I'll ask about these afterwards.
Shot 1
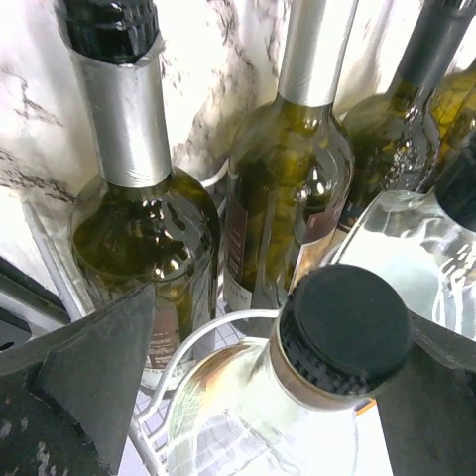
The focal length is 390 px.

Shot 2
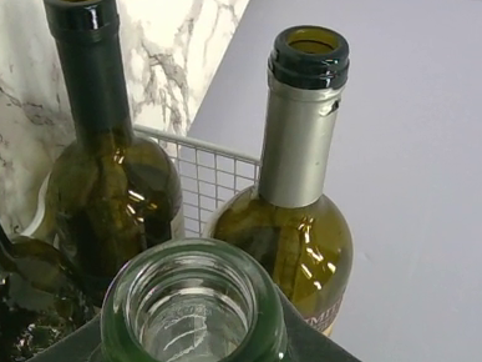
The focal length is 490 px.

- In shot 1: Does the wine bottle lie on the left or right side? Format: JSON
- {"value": "left"}
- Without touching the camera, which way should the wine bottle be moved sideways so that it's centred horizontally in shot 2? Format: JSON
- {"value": "right"}
